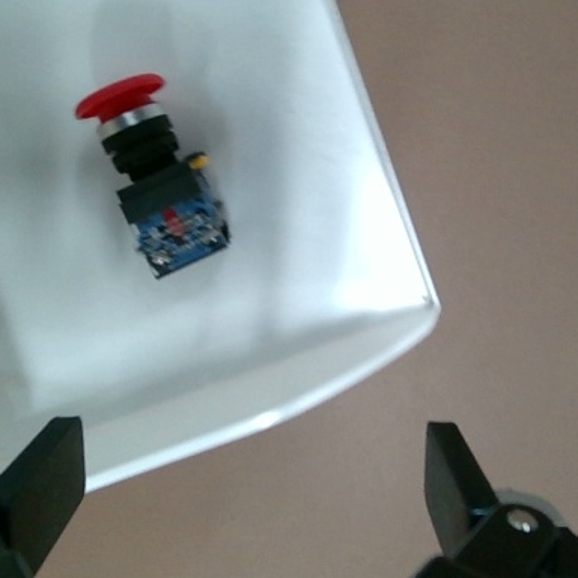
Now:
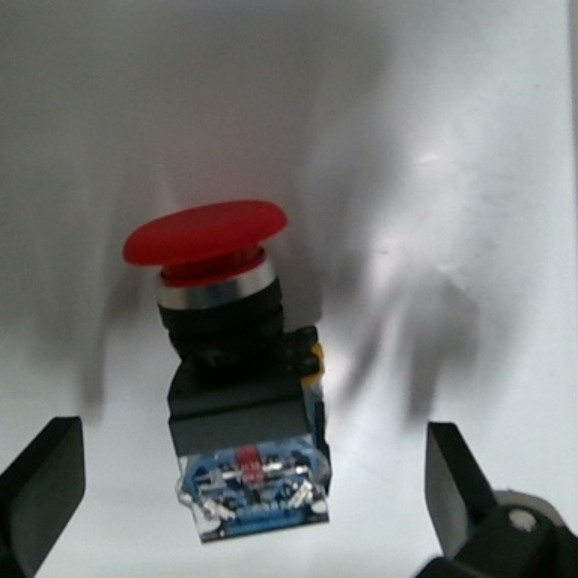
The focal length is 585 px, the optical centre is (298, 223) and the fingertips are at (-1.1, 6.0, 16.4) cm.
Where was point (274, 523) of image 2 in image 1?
[196, 255]
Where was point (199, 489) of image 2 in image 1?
[146, 243]
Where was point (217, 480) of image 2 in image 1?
[155, 235]
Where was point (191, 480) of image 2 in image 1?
[141, 239]
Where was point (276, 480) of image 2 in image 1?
[190, 227]
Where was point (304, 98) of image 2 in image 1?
[162, 29]
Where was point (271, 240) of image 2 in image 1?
[160, 95]
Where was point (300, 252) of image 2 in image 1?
[187, 112]
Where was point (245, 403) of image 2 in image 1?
[159, 182]
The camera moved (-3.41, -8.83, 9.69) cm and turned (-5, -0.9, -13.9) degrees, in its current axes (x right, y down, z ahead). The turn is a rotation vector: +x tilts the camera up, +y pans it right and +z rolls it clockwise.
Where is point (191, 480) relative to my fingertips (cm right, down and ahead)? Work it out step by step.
Same point in image 1: (141, 239)
Lens distortion: small
Corrected for the turn = (141, 239) rotated by (5, 0.9, 13.9) degrees = (157, 151)
Disparity in y = 151 - 480 = -329 px
Pixels from centre = 151 - 223 = -72 px
Depth = (focal length × move down - pixels from centre × move ahead) / disparity = (585 × (-8.83) - (-72) × 9.69) / (-329) = (-5165.55 - (-697.68)) / (-329) = -4467.87 / (-329) = 13.6 cm
Right of the camera = (x - centre x) × depth / focal length = (191 - 298) × 13.6 / 585 = -2.5 cm
Down from the camera = (y - centre y) × depth / focal length = (480 - 223) × 13.6 / 585 = 6.0 cm
Offset = (right, down, depth) - fingertips = (-2.5, 6.0, 13.6) - (-1.1, 6.0, 16.4) = (-1.4, 0.0, -2.8) cm
Between the fingers? maybe
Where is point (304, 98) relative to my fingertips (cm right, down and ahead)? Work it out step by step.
Same point in image 1: (162, 29)
Lens distortion: small
Corrected for the turn = (162, 29) rotated by (5, 0.9, 13.9) degrees = (225, -56)
Disparity in y = -56 - 98 = -154 px
Pixels from centre = -56 - 223 = -279 px
Depth = (focal length × move down - pixels from centre × move ahead) / disparity = (585 × (-8.83) - (-279) × 9.69) / (-154) = (-5165.55 - (-2703.51)) / (-154) = -2462.04 / (-154) = 16.0 cm
Right of the camera = (x - centre x) × depth / focal length = (304 - 298) × 16.0 / 585 = 0.2 cm
Down from the camera = (y - centre y) × depth / focal length = (98 - 223) × 16.0 / 585 = -3.4 cm
Offset = (right, down, depth) - fingertips = (0.2, -3.4, 16.0) - (-1.1, 6.0, 16.4) = (1.3, -9.4, -0.4) cm
Between the fingers? no
